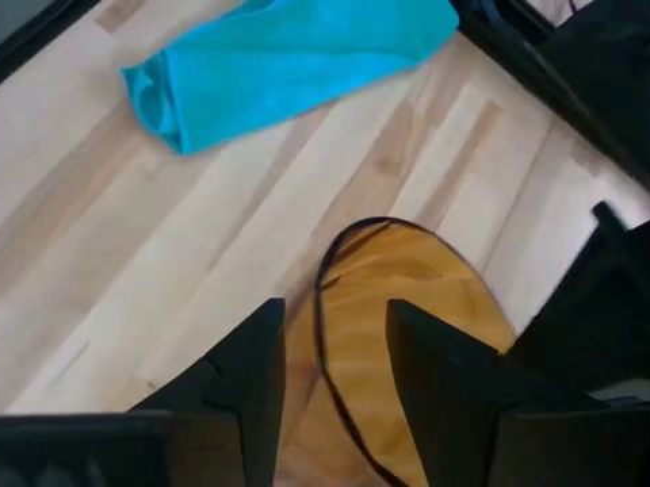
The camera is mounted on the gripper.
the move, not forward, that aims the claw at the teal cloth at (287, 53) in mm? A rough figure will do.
left by 26; up by 77
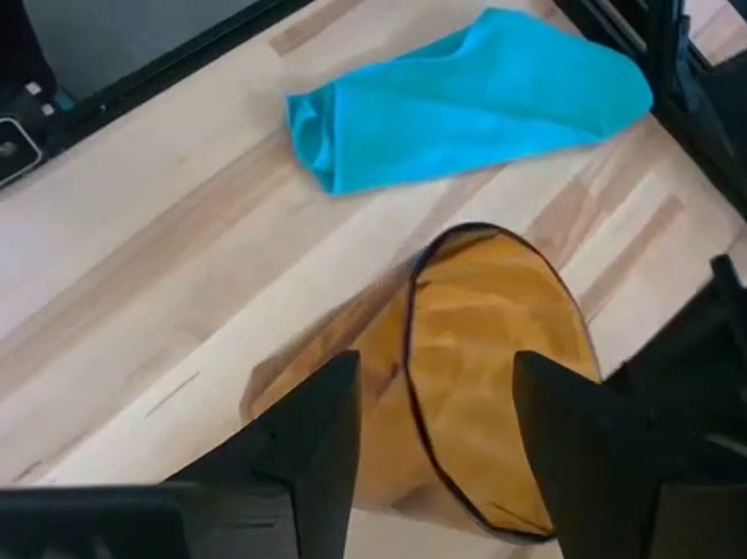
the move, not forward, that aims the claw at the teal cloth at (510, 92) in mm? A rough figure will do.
right by 73; up by 58
